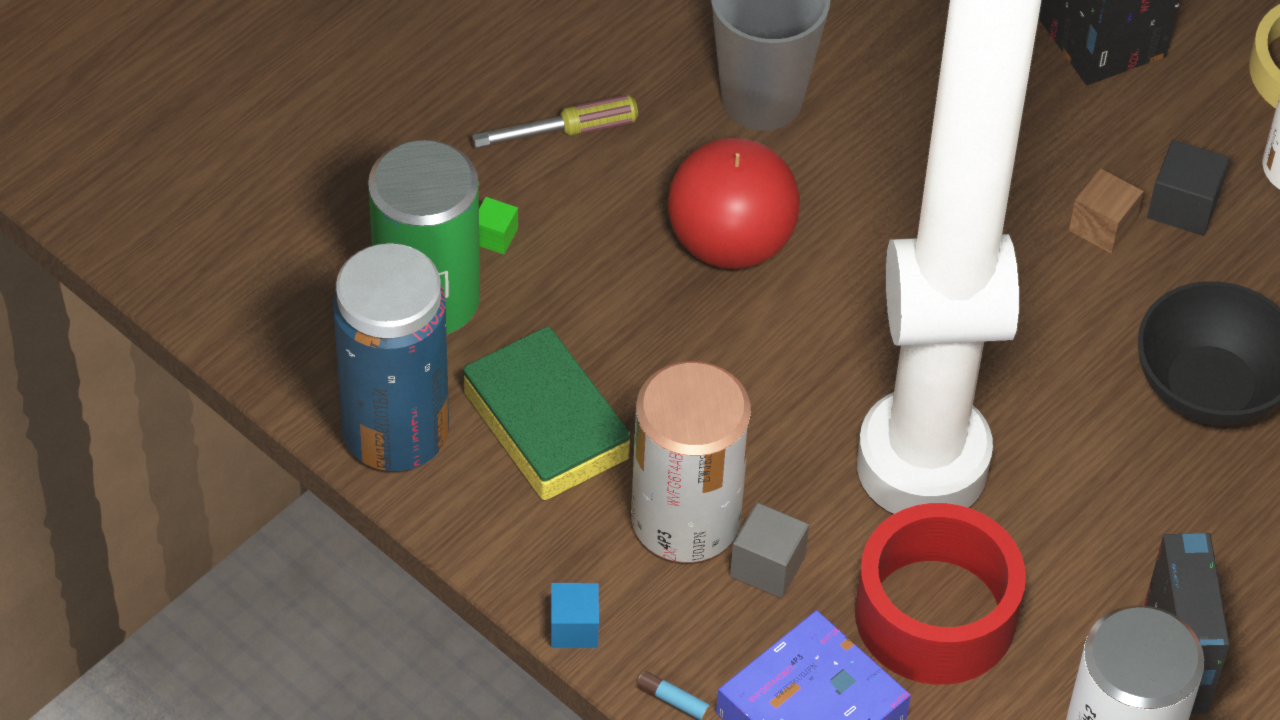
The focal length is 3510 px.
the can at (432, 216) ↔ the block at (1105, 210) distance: 0.4m
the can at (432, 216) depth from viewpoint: 2.1m
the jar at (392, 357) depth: 2.0m
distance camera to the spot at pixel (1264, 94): 2.3m
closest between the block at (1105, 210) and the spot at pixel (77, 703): The block at (1105, 210)
